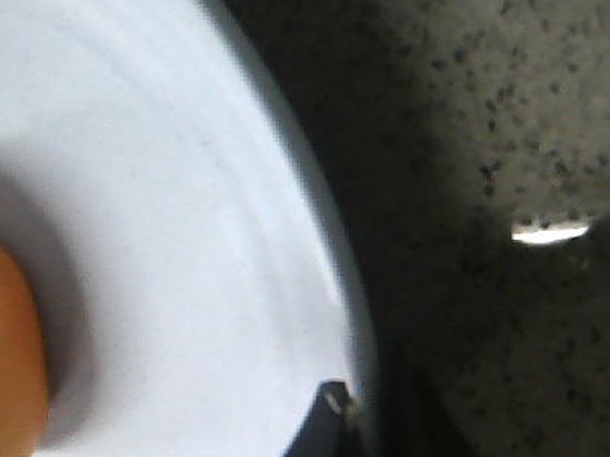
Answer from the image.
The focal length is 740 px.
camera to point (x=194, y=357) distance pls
Approx. 15.8 cm
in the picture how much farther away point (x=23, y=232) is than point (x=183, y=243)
Approx. 2.5 cm
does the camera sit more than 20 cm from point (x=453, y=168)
No
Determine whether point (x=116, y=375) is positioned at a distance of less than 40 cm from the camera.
Yes
